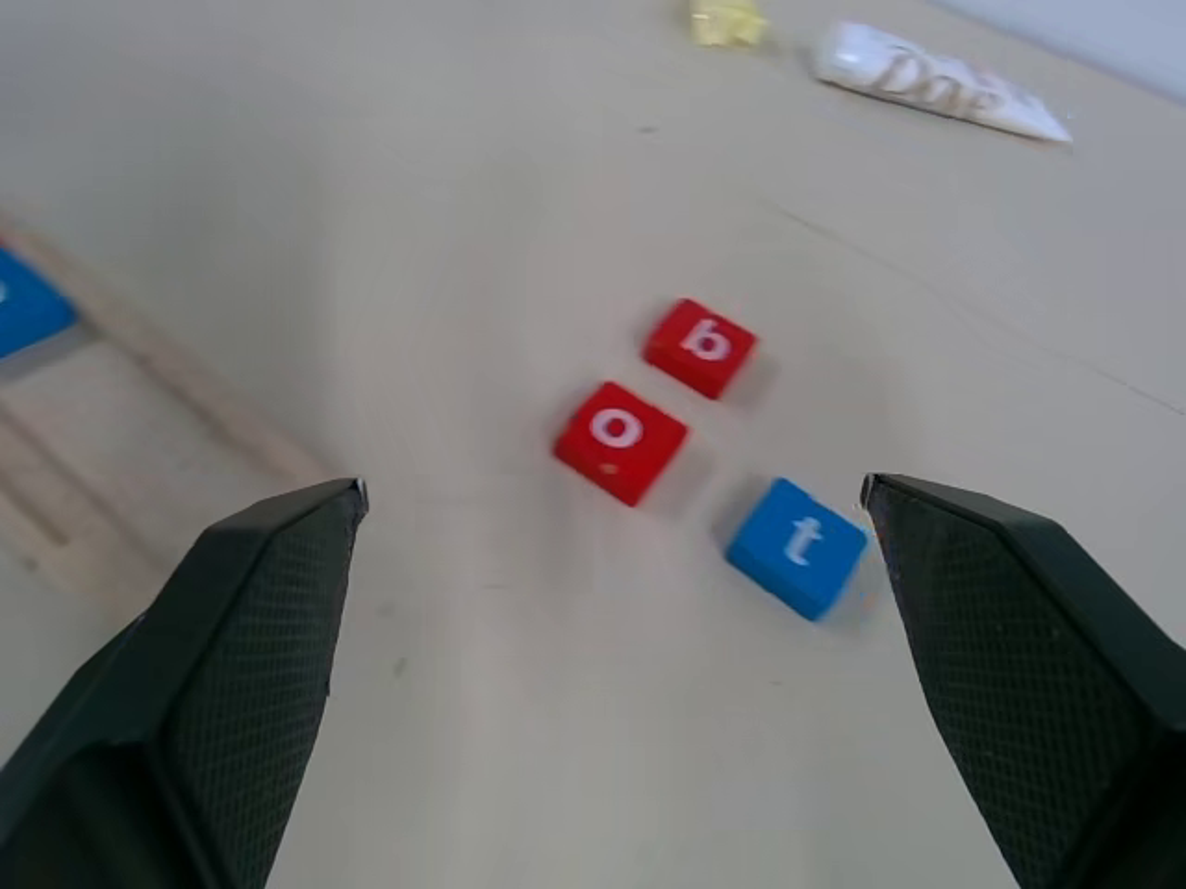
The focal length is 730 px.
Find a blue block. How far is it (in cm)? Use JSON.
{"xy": [801, 550], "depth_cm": 19.9}
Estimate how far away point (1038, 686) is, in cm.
6.7
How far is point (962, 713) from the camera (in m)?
0.079
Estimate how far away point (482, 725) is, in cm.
16.5
